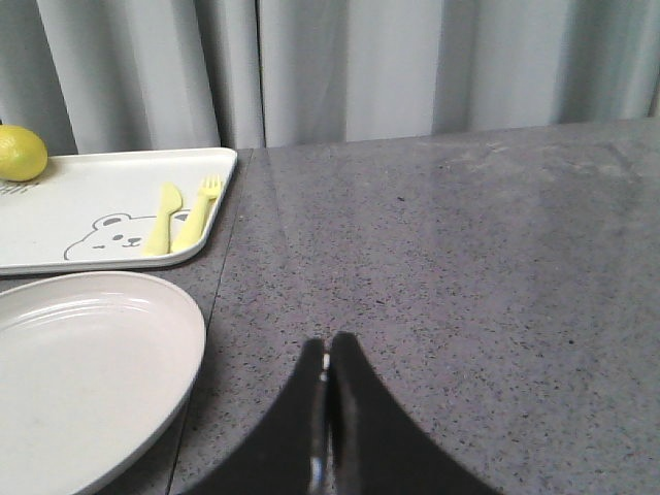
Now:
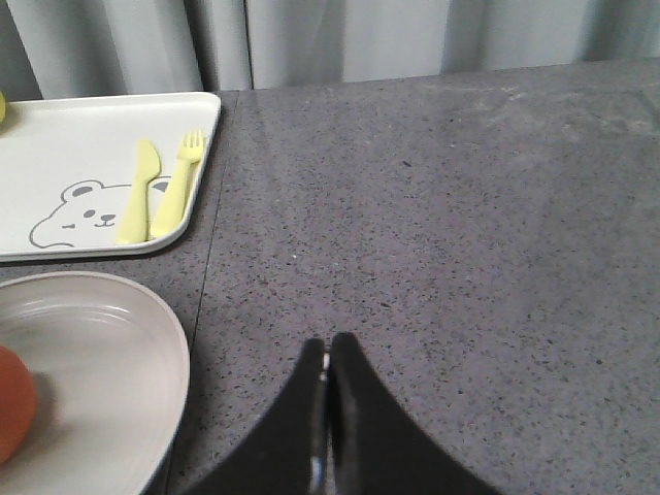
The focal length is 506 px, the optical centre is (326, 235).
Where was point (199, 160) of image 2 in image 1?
[216, 197]
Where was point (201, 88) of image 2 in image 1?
[220, 145]
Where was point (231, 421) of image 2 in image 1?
[240, 389]
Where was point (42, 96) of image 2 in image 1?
[79, 152]
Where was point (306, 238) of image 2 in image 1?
[310, 254]
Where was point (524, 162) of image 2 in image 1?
[505, 197]
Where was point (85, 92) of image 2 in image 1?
[116, 149]
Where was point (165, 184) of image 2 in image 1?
[186, 215]
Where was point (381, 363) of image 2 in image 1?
[375, 345]
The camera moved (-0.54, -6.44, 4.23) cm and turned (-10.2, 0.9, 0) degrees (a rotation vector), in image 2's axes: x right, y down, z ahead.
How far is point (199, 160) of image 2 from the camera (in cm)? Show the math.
Match in image 1: (216, 197)
Lens distortion: small
Without the rotation = (216, 197) rotated by (10.2, -0.9, 0) degrees = (204, 104)
Parallax in y = 104 - 160 = -56 px
Pixels from centre = 104 - 235 = -131 px
Depth = (focal length · move down - pixels from centre · move ahead) / parallax = (506 · (-6.44) - (-131) · 4.23) / (-56) = (-3258.64 - (-554.13)) / (-56) = -2704.51 / (-56) = 48.3 cm
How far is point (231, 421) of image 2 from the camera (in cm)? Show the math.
Match in image 1: (240, 389)
Lens distortion: small
Without the rotation = (240, 389) rotated by (10.2, -0.9, 0) degrees = (235, 295)
Parallax in y = 295 - 421 = -126 px
Pixels from centre = 295 - 235 = 60 px
Depth = (focal length · move down - pixels from centre · move ahead) / parallax = (506 · (-6.44) - 60 · 4.23) / (-126) = (-3258.64 - 253.8) / (-126) = -3512.44 / (-126) = 27.9 cm
